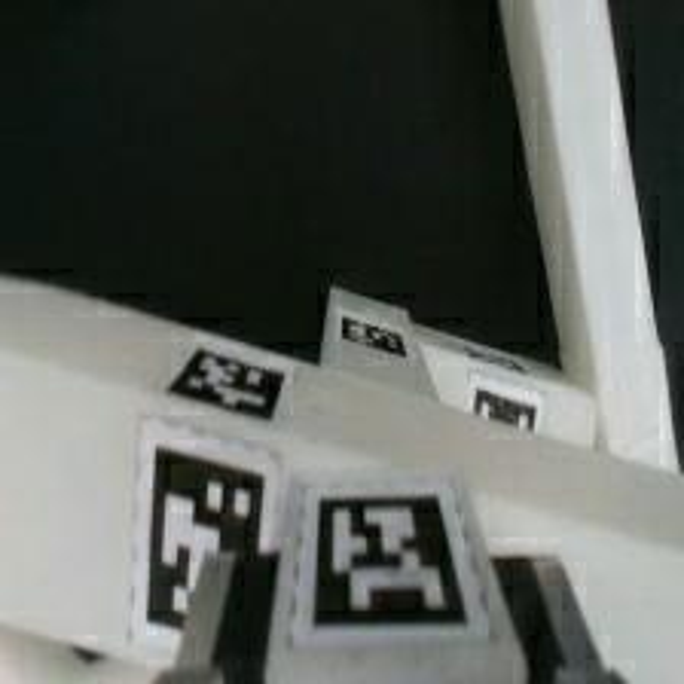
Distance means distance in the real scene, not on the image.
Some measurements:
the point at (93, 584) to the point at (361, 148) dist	12.4 cm
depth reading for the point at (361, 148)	18.1 cm
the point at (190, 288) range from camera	18.6 cm
